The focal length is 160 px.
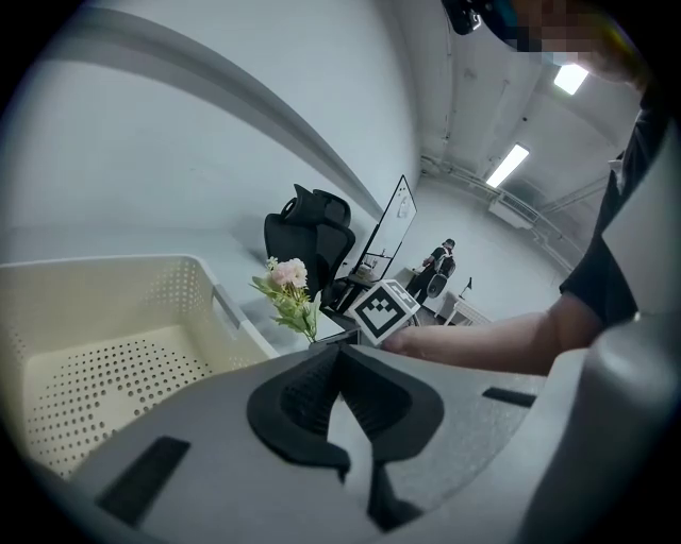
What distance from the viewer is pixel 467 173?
2.450 metres

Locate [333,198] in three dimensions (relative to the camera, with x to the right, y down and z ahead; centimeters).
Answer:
(-4.5, -43.2, 90.0)

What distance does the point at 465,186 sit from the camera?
2.942 meters

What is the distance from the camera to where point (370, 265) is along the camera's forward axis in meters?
2.862

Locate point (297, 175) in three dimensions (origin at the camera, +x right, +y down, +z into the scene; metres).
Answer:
(-0.318, -0.692, 1.044)

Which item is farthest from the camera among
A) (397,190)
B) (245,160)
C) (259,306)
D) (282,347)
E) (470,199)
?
(470,199)

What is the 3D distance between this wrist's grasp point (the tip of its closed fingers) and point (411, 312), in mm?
116

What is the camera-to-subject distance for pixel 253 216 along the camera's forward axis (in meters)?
0.929

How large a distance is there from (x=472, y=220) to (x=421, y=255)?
1.527 m

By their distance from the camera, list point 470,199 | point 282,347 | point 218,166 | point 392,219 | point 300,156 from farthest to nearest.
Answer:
1. point 470,199
2. point 392,219
3. point 300,156
4. point 218,166
5. point 282,347

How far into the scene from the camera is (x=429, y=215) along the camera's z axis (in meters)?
3.457

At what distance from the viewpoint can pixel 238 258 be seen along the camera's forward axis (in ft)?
1.825

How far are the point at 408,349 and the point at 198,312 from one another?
1.048 ft

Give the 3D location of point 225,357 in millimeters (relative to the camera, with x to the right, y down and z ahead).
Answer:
(-155, 116, 171)

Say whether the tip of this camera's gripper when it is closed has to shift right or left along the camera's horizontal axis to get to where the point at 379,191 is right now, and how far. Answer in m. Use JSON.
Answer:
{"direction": "right", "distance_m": 0.492}

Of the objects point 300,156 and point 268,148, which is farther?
point 300,156

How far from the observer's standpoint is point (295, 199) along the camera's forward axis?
66.8cm

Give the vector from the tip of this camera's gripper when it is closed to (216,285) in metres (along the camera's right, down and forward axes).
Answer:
(-0.170, -0.035, 0.068)

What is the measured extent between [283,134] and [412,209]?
6.373ft

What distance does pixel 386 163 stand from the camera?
1741 mm

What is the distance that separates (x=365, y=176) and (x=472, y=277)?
347.3 cm

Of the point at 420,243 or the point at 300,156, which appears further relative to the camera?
the point at 420,243

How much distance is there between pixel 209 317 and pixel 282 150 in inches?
42.37

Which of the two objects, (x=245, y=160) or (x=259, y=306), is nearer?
(x=259, y=306)

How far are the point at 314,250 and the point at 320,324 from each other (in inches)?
24.59

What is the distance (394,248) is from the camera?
7.903ft

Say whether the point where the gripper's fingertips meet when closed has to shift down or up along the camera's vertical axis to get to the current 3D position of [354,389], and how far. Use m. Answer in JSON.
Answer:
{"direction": "down", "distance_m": 0.019}
